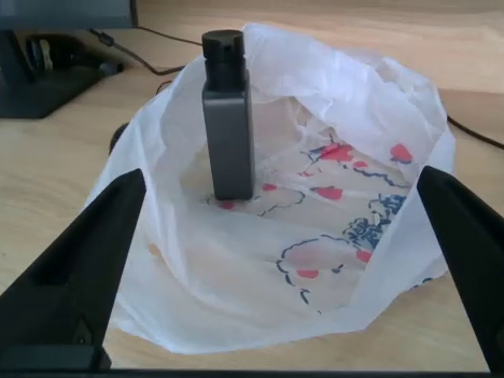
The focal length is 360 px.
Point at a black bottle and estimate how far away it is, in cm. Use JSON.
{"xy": [227, 106], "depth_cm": 26.9}
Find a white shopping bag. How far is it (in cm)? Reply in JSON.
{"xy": [277, 268], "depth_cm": 22.9}
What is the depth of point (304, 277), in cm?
22.7
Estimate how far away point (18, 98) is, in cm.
53.7
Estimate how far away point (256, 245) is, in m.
0.26
